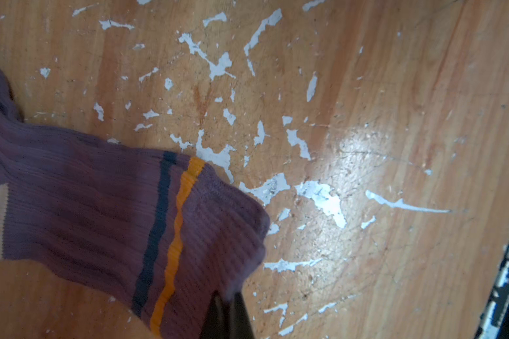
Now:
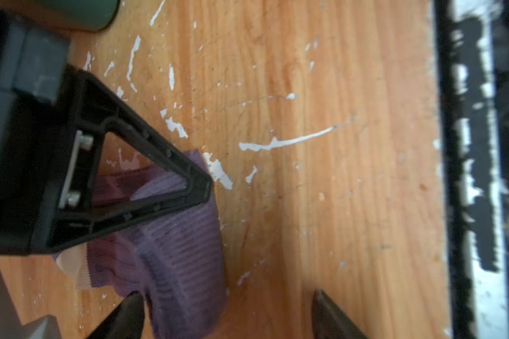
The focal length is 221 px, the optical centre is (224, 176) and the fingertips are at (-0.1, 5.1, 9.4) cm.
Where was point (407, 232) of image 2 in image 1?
[466, 297]
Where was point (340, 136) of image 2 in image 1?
[451, 219]
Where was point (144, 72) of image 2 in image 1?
[274, 59]
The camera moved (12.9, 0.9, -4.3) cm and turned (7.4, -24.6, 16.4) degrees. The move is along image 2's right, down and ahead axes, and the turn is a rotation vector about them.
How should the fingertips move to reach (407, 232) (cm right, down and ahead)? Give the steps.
Match in image 1: (466, 297)
Lens distortion: small
Corrected for the turn = (466, 297) rotated by (-7.4, 24.6, -16.4) degrees = (1121, 328)
Shift in x = 1121 - 407 = 714 px
Pixels from centre = 1121 - 224 = 897 px
Depth = (focal length × move right - pixels from centre × move ahead) / shift = (221 × 12.9 - 897 × (-4.3)) / 714 = (2850.9 - (-3857.1)) / 714 = 6708 / 714 = 9.4 cm
Right of the camera ≈ 7.8 cm
Down from the camera ≈ 2.2 cm
From the fingertips = (right, down, depth) - fingertips = (7.8, 2.2, 9.4) - (-0.1, 5.1, 9.4) = (7.9, -2.9, 0.0) cm
Between the fingers? no
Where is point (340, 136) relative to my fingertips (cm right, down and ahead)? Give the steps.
Match in image 1: (451, 219)
Lens distortion: small
Corrected for the turn = (451, 219) rotated by (-7.4, 24.6, -16.4) degrees = (876, 148)
Shift in x = 876 - 340 = 536 px
Pixels from centre = 876 - 224 = 652 px
Depth = (focal length × move right - pixels from centre × move ahead) / shift = (221 × 12.9 - 652 × (-4.3)) / 536 = (2850.9 - (-2803.6)) / 536 = 5654.5 / 536 = 10.5 cm
Right of the camera = (x - centre x) × depth / focal length = (340 - 224) × 10.5 / 221 = 5.5 cm
Down from the camera = (y - centre y) × depth / focal length = (136 - 176) × 10.5 / 221 = -1.9 cm
From the fingertips = (right, down, depth) - fingertips = (5.5, -1.9, 10.5) - (-0.1, 5.1, 9.4) = (5.6, -7.0, 1.1) cm
Between the fingers? no
